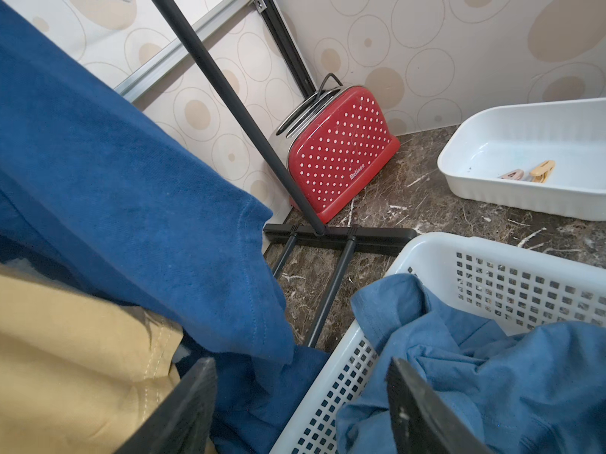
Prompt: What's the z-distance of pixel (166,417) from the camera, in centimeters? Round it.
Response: About 7 cm.

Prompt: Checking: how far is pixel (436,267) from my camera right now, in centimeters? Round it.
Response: About 33 cm.

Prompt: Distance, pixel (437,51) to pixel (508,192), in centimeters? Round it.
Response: About 36 cm.

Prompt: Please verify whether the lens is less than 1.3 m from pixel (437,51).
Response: Yes.

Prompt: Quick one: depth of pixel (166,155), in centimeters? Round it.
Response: About 15 cm.

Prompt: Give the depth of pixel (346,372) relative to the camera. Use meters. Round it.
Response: About 0.29 m.

